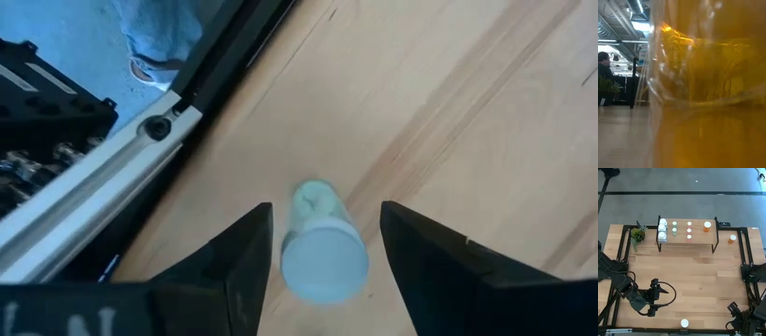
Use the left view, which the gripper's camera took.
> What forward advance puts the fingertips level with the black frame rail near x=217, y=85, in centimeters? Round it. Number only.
5
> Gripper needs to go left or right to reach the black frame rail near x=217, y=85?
left
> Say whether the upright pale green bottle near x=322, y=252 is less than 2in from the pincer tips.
Yes
